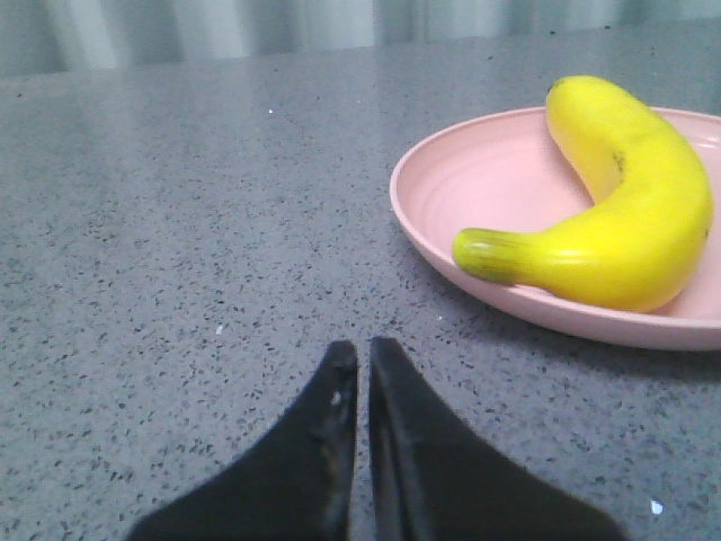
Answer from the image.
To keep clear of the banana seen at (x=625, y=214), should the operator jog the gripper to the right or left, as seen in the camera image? Left
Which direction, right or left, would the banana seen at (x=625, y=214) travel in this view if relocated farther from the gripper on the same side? Right
